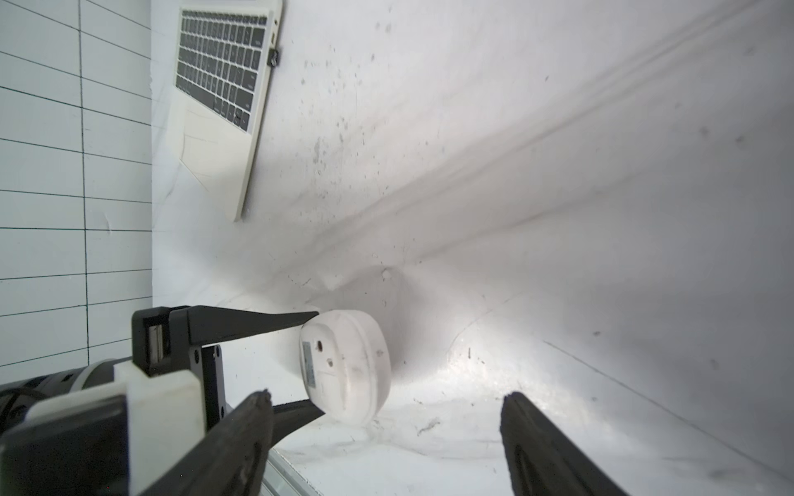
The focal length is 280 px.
<question>Along the direction of approach, how far does the white mouse lie ahead of the tips? Reply in plain English.</question>
<answer>4.0 cm or so.</answer>
<question>What is the distance that the fingertips are from the wireless mouse receiver? Reply in plain English.</question>
<answer>About 30.1 cm.</answer>
<question>to reach the white mouse do the jaws go right?</question>
<answer>no</answer>
